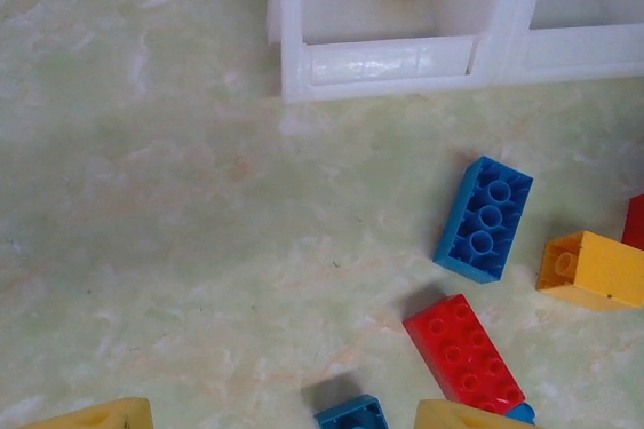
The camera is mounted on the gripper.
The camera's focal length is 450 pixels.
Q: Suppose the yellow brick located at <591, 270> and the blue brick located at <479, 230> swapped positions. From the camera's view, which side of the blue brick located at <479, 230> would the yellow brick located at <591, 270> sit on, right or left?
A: left
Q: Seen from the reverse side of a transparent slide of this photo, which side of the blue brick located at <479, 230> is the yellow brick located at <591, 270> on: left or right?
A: left
